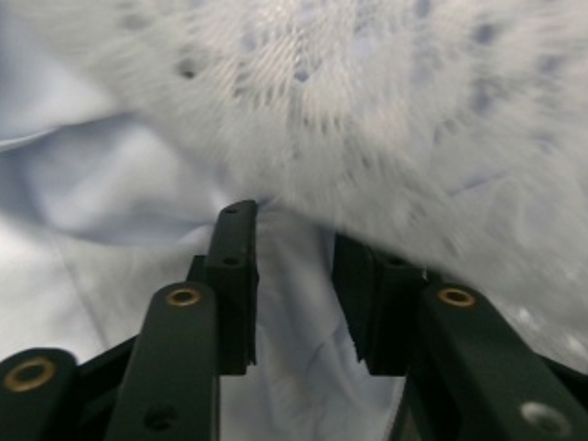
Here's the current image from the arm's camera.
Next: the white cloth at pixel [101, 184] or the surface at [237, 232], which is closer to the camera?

the surface at [237, 232]

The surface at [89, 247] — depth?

4.6in

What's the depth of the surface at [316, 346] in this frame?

4.4in

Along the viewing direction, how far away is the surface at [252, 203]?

4.3in

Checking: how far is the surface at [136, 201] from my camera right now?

4.6in

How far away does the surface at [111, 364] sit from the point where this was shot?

2.4in

